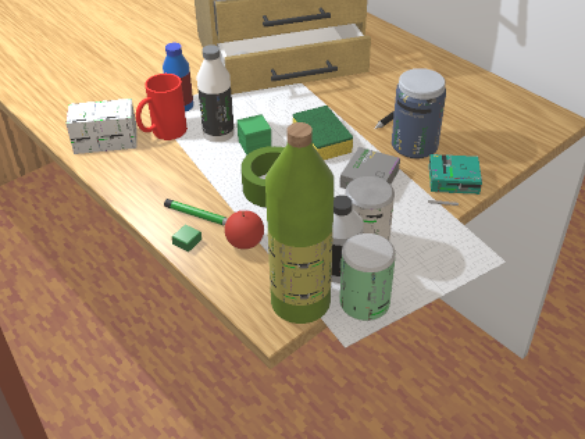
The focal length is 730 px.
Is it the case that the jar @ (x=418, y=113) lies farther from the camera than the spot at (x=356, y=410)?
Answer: No
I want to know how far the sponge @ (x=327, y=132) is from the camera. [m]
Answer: Close to 1.32 meters.
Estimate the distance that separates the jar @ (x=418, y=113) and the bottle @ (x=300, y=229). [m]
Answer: The distance is about 0.43 meters.
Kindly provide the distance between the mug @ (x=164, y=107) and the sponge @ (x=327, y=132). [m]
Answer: Roughly 0.30 meters in a straight line.
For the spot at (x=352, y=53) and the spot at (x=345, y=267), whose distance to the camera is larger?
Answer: The spot at (x=352, y=53) sits farther back.
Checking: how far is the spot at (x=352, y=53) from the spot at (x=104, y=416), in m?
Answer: Best guess: 1.06 meters.
